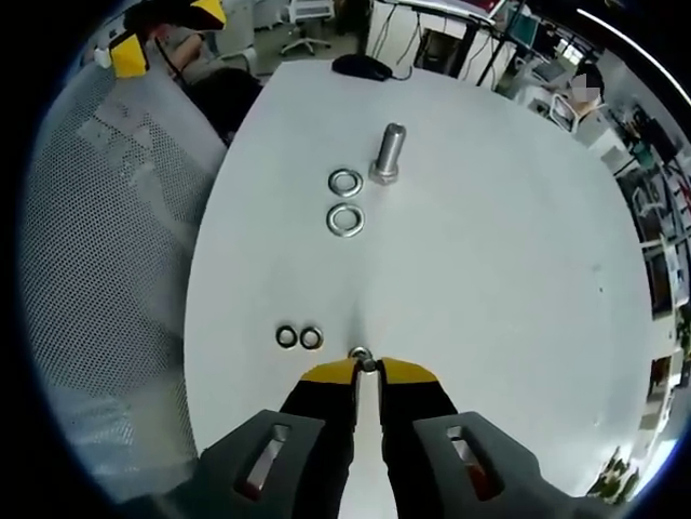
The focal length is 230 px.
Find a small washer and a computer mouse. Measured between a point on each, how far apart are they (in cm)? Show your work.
Small washer: at (341, 173), depth ≈ 22.8 cm
Computer mouse: at (358, 65), depth ≈ 29.3 cm
Gap in the image plane ≈ 24.7 cm
Depth gap = 29.3 - 22.8 = 6.5 cm
Distance = sqrt(gap in the image plane^2 + depth gap^2) = sqrt(24.7^2 + 6.5^2) = 25.5 cm
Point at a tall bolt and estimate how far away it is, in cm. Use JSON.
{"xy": [384, 168], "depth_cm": 21.4}
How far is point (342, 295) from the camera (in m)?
0.188
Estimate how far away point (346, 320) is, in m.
0.182
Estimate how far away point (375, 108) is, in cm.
28.0
